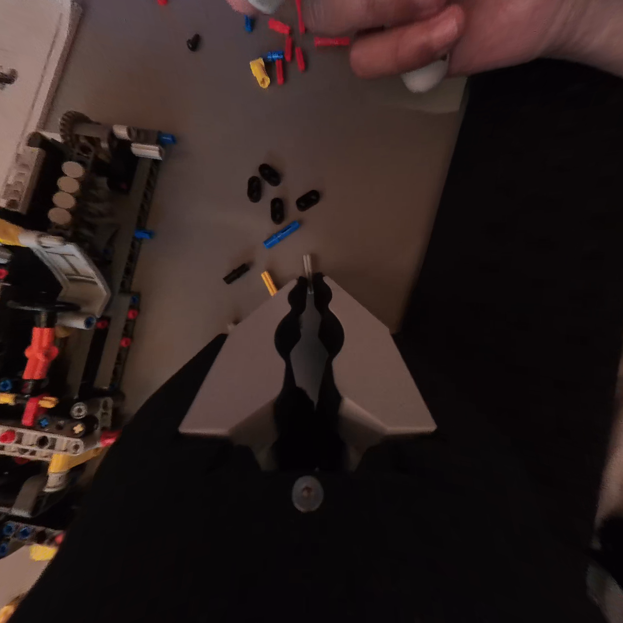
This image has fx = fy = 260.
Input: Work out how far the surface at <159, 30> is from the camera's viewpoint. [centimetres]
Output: 18.0 cm.
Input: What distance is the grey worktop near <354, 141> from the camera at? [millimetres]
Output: 165 mm.
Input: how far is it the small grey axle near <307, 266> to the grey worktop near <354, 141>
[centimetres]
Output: 8.7 cm.
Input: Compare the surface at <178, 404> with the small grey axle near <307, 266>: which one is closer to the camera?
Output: The surface at <178, 404>.
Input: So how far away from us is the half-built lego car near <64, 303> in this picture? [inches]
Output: 4.8 in.
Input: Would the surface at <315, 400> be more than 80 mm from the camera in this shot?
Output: Yes.
